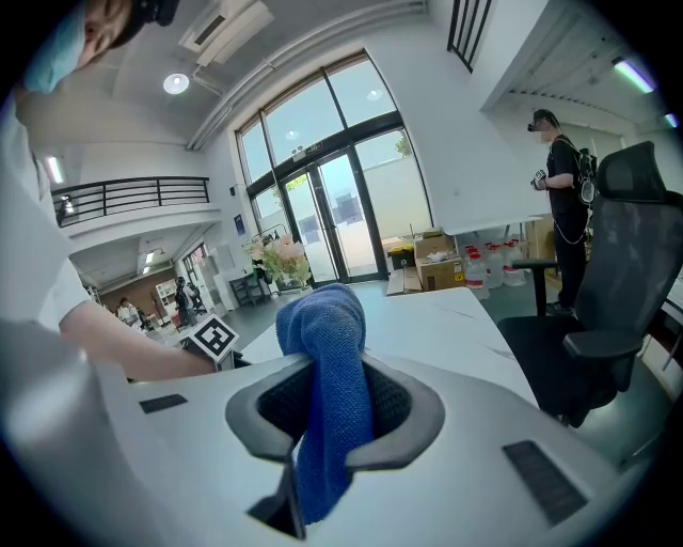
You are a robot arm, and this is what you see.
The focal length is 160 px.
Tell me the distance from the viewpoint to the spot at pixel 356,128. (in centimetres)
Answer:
Roughly 221.7 centimetres from the viewpoint.
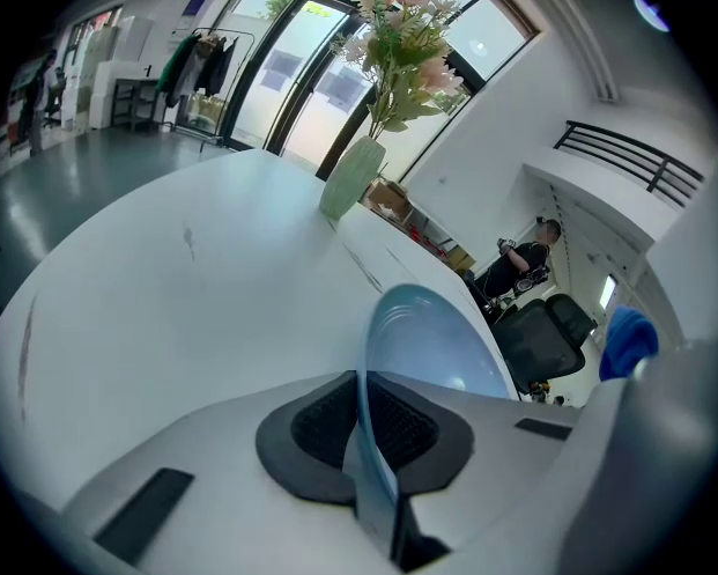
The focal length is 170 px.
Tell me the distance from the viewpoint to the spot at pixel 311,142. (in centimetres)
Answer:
Roughly 187.3 centimetres from the viewpoint.
